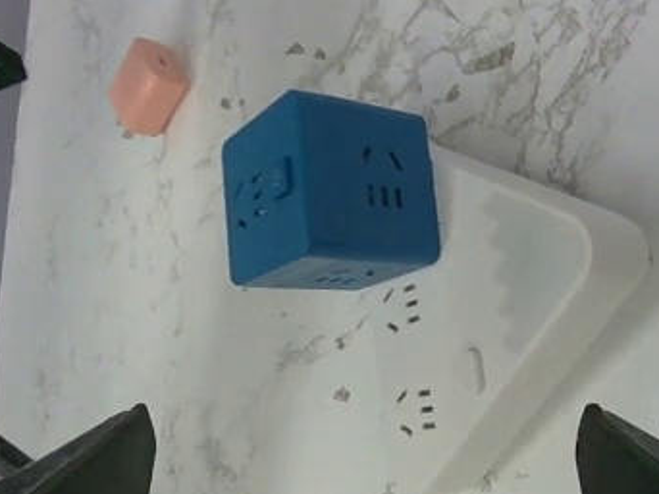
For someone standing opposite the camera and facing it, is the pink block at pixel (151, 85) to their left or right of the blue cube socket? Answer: right
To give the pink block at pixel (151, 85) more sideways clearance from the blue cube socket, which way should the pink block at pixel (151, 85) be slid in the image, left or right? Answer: left
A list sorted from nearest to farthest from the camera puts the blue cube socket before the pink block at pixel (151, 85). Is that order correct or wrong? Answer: correct
